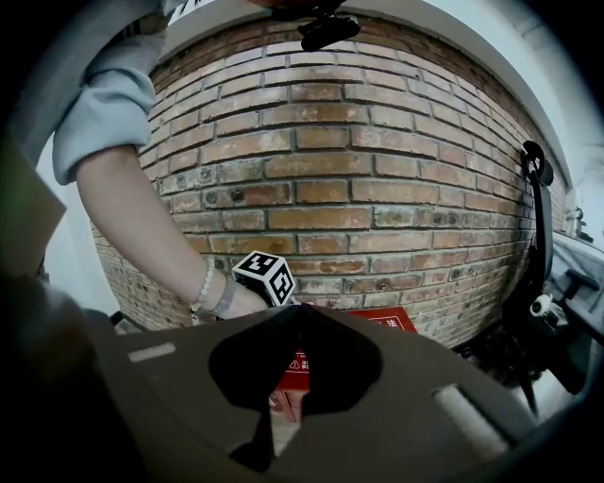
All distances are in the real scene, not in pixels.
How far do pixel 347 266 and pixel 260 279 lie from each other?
22.9cm

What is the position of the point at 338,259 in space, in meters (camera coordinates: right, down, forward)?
(0.087, 0.053, 0.342)

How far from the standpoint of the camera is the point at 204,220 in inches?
13.32

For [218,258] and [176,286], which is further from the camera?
[218,258]

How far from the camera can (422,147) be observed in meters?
0.25

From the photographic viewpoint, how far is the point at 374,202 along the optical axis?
11.77 inches

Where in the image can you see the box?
[393, 323]

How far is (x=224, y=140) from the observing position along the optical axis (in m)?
0.28

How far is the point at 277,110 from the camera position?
0.845 feet

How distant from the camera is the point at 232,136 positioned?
0.28 m

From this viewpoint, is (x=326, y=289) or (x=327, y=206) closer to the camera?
(x=327, y=206)

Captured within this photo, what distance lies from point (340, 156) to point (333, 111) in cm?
10.7

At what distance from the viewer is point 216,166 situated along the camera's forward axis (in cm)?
30.0

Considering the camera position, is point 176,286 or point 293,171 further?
point 293,171

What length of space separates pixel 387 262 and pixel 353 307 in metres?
0.16

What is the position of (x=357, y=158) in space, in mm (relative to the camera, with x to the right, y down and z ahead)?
(118, -175, 276)

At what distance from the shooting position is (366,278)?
35.1 centimetres

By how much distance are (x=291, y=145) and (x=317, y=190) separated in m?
0.12
